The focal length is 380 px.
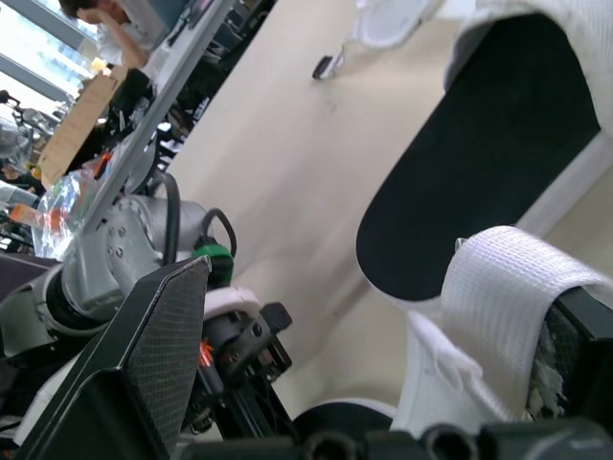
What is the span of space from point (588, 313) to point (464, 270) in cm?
2.7

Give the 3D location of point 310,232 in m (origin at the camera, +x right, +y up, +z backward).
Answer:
(0.001, 0.000, -0.290)

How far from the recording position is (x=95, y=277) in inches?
10.10

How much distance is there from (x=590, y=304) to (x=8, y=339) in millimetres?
393

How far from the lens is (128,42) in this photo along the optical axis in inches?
51.23

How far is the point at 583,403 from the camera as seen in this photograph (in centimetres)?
6.4

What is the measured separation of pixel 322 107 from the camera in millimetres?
364

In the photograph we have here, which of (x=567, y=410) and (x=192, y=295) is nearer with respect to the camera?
(x=567, y=410)

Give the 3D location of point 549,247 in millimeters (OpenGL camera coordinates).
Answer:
(51, -3, -79)

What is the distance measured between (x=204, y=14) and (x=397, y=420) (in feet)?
3.995

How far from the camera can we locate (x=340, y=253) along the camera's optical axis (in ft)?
0.846

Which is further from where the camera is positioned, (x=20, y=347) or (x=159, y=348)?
(x=20, y=347)

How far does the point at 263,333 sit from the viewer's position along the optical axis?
0.196m

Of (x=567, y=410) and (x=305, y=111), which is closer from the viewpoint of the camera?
(x=567, y=410)

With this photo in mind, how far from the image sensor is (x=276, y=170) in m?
0.374

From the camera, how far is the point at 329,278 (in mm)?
255

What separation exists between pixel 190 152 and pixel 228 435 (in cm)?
49.7

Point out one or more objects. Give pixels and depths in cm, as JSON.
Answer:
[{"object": "strap", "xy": [508, 288], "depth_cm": 7.5}]
